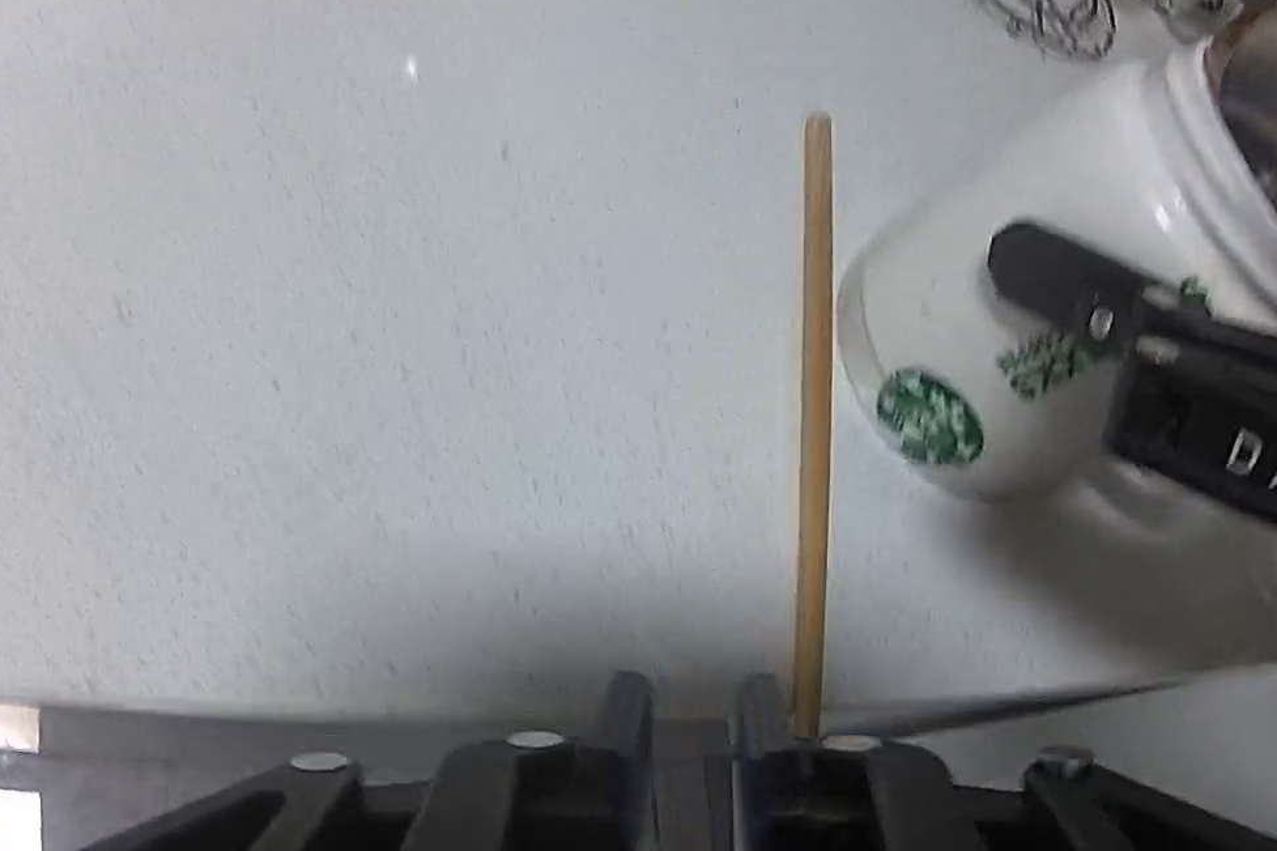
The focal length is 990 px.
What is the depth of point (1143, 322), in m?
0.167
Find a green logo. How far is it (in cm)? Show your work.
Pixel: (923, 412)
Edges: (894, 373), (962, 464)
Size in the image = sqrt((962 - 894)**2 + (464 - 373)**2) = 114 px
Real size ~ 3.1 cm
Distance = focal length * real size / size in the image = 990 * 3.1 / 114 = 26.9 cm
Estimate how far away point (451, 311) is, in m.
0.215
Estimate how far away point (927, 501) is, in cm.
27.3
